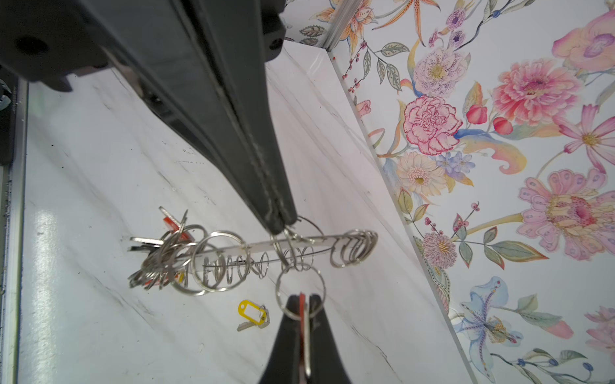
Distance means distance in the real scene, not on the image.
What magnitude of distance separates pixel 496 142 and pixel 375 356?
0.49m

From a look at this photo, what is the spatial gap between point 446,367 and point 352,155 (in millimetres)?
516

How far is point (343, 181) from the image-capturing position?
573 mm

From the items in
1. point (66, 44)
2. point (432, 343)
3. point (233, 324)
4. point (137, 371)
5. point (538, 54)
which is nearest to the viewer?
point (66, 44)

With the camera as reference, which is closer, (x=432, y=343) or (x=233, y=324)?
(x=233, y=324)

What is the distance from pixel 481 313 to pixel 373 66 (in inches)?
27.30

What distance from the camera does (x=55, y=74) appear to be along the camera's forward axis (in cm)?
7.4

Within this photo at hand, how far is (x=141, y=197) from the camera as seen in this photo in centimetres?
34.7

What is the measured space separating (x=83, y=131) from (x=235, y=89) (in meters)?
0.45

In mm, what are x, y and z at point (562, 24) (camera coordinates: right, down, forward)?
(439, -271, 377)

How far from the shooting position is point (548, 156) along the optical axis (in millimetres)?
422

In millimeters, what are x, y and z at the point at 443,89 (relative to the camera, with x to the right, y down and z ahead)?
(335, -238, 540)

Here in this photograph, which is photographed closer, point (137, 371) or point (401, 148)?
point (137, 371)

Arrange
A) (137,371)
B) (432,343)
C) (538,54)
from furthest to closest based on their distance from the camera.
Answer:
(432,343), (538,54), (137,371)

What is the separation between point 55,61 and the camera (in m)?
0.07

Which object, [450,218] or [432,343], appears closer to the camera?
[432,343]

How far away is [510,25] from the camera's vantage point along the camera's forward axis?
0.43 m

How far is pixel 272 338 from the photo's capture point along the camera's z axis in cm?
37.1

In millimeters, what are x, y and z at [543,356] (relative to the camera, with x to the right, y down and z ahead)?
(481, 314, 479)

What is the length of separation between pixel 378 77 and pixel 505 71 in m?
0.31

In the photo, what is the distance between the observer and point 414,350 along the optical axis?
49.7 centimetres

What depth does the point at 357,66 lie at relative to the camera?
73.0cm

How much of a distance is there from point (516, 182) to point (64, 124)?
0.83 m
